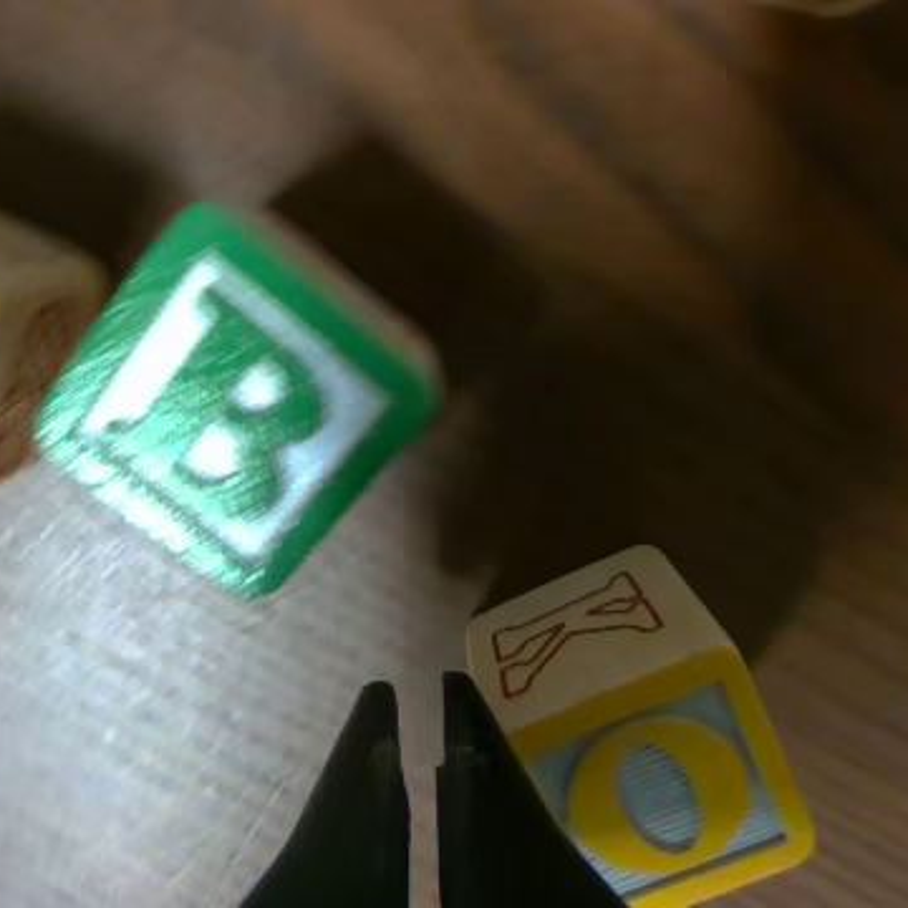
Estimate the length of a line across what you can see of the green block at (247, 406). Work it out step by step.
Real size ≈ 3.0 cm
Endpoints: (112, 301), (359, 493)
Size in pixels = sqrt((359 - 112)^2 + (493 - 301)^2) = 313 px
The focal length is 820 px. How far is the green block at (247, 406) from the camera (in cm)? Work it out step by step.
Depth = focal length * real size / size in pixels = 820 * 3.0 / 313 = 7.9 cm
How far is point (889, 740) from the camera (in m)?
0.12
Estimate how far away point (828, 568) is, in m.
0.11
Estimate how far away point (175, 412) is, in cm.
8.0
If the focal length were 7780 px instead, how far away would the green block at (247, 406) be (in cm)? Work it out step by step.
Depth = focal length * real size / size in pixels = 7780 * 3.0 / 313 = 74.6 cm
